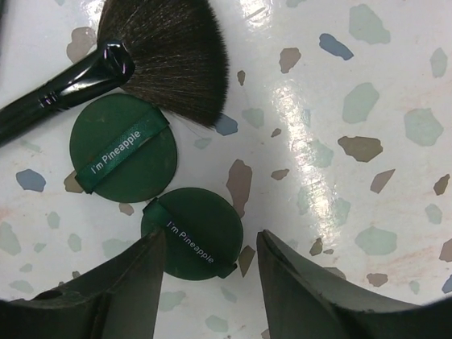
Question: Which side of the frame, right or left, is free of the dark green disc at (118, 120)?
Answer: right

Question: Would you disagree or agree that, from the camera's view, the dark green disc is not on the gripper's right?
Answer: agree

